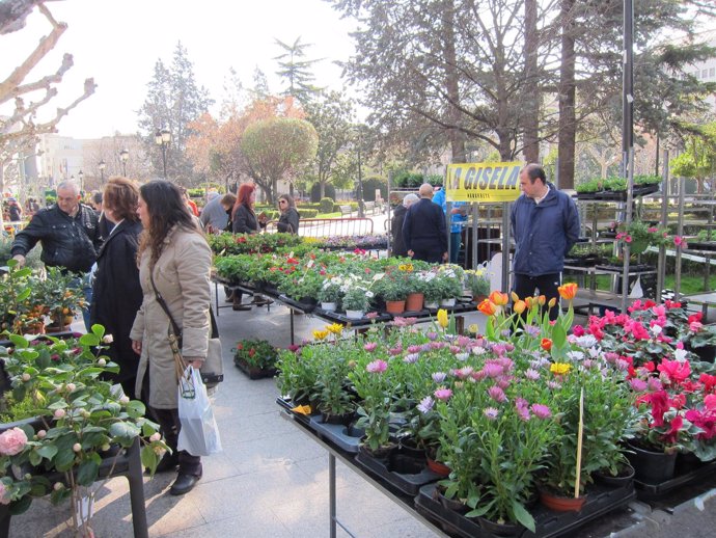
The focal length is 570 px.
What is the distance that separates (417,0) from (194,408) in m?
13.2

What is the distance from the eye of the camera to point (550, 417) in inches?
55.6

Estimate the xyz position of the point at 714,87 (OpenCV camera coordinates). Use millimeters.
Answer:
(8404, -4269, 13445)

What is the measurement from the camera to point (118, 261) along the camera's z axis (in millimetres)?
3223

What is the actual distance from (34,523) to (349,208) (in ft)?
111

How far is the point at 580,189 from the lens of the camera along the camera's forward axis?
22.0 feet

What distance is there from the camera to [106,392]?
1.98 meters

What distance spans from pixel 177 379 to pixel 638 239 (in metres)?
4.88

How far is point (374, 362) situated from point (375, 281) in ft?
8.38

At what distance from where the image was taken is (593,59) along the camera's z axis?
1305 cm

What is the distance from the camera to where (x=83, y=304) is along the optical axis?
3.99 metres

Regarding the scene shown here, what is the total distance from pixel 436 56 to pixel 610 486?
44.0 ft

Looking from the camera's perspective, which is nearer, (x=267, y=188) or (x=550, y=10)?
(x=550, y=10)

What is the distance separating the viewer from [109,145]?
52531mm

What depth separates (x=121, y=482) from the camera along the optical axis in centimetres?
317

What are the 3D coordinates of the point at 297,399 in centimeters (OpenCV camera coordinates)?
(-24, 52, 230)

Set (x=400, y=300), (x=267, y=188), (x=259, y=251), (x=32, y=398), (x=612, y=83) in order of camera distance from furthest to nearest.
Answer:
1. (x=267, y=188)
2. (x=612, y=83)
3. (x=259, y=251)
4. (x=400, y=300)
5. (x=32, y=398)

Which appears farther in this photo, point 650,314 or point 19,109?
point 19,109

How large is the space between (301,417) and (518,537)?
1052 millimetres

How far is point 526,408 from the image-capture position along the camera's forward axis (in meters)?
1.43

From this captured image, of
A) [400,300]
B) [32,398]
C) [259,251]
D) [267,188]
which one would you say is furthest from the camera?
[267,188]

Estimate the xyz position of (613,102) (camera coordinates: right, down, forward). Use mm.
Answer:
(5460, -3555, 12172)

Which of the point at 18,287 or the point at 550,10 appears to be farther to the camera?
the point at 550,10
